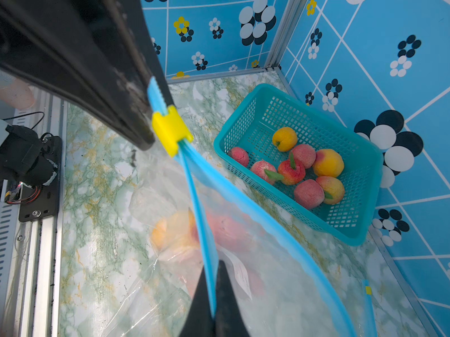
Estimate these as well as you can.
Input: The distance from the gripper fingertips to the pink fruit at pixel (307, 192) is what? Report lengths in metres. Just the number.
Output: 0.425
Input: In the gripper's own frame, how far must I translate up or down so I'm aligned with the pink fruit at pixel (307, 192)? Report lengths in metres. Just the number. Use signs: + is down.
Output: 0.166
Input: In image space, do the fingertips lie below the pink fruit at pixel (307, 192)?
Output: yes
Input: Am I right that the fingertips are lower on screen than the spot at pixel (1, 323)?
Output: no
